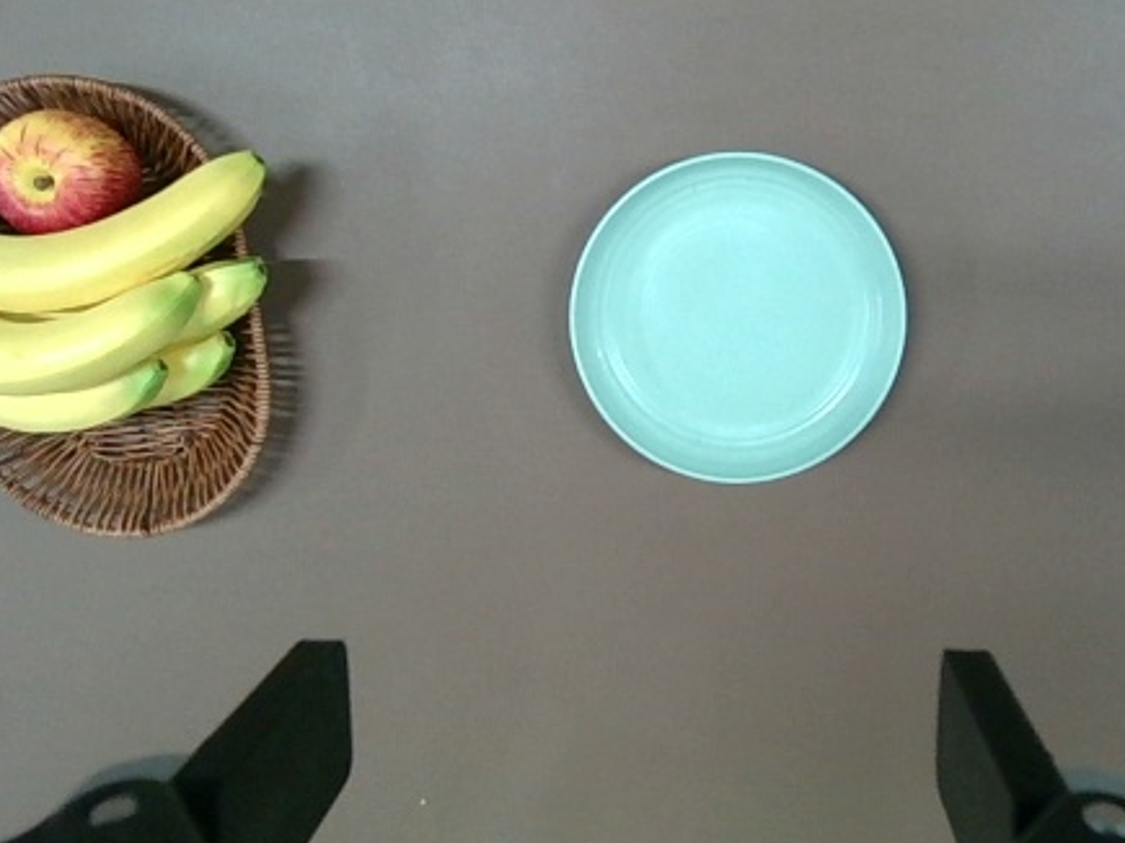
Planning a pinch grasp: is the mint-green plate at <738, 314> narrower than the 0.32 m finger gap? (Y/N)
Y
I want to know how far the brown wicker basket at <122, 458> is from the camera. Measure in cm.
Looks like 63.5 cm.
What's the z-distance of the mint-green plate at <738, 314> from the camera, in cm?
Maybe 61.5 cm.
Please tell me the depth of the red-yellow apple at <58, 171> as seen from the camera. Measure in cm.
It's 54.1 cm away.
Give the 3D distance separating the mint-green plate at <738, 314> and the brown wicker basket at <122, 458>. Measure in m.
I get 0.403 m.
